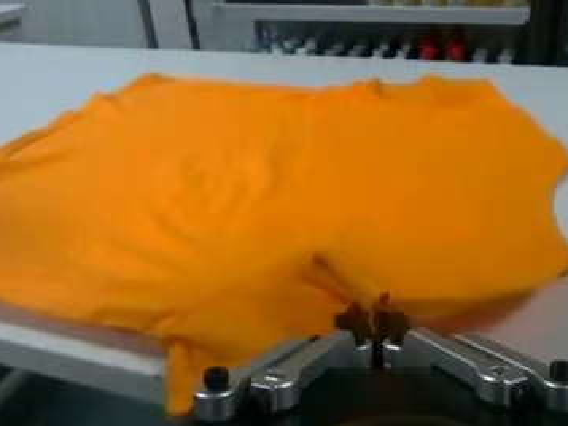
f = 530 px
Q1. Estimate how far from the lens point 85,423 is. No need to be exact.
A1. Roughly 1235 millimeters.

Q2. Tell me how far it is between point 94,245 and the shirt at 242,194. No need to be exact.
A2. Roughly 116 millimeters.

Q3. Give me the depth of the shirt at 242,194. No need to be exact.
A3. Roughly 444 millimeters.

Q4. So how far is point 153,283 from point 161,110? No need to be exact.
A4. Roughly 329 millimeters.

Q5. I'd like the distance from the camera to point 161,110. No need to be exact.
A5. Roughly 633 millimeters.

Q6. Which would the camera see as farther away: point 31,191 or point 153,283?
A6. Point 31,191.

